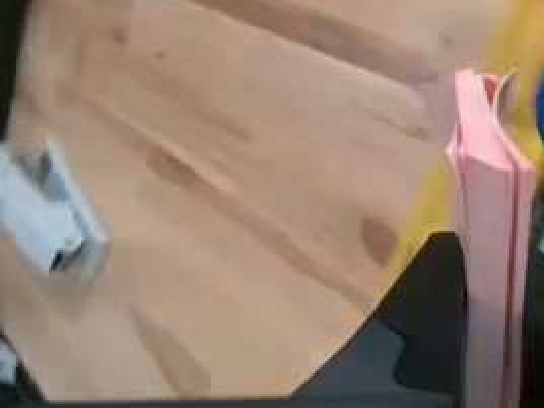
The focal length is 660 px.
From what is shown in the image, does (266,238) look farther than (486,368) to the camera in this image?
Yes

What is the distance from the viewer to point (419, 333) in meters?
0.070

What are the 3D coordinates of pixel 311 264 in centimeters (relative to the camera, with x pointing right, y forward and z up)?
(1.9, 30.6, -2.7)

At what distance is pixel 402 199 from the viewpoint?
262mm

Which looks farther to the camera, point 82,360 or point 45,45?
point 45,45

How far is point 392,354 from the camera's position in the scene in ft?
0.217

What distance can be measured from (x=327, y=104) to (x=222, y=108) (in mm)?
84

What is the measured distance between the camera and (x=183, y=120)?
0.394 meters

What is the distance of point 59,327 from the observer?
20.71 inches

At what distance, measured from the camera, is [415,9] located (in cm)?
25.5

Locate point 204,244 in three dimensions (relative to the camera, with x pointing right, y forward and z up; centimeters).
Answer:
(-3.4, 37.6, -2.1)

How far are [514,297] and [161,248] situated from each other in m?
0.347

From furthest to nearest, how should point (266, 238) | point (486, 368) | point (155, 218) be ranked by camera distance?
point (155, 218) > point (266, 238) > point (486, 368)

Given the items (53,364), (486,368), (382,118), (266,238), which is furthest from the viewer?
(53,364)

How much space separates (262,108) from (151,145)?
112mm

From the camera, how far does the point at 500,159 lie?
0.081 meters

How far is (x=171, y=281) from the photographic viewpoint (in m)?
0.402

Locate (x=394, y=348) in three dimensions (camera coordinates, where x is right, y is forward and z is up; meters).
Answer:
(0.013, 0.067, -0.015)

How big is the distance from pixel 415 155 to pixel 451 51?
0.043m

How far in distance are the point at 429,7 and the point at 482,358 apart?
196mm

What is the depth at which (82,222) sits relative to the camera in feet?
1.545

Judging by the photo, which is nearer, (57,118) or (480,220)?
(480,220)

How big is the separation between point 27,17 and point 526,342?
0.593m
